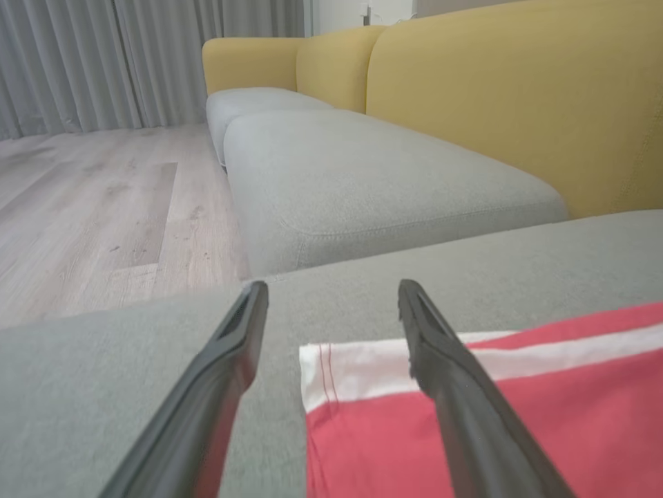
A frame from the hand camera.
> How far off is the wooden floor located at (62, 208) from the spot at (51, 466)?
163.3 centimetres
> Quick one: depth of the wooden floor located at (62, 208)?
140.8 centimetres, roughly.
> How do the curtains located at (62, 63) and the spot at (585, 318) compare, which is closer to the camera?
The spot at (585, 318) is the nearer one.
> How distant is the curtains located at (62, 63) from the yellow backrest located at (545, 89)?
348.0 centimetres or so.
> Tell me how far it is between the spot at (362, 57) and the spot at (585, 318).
The distance is about 151.3 centimetres.
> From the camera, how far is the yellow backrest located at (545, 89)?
Depth: 68.2 centimetres.
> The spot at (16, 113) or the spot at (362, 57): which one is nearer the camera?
The spot at (362, 57) is closer.
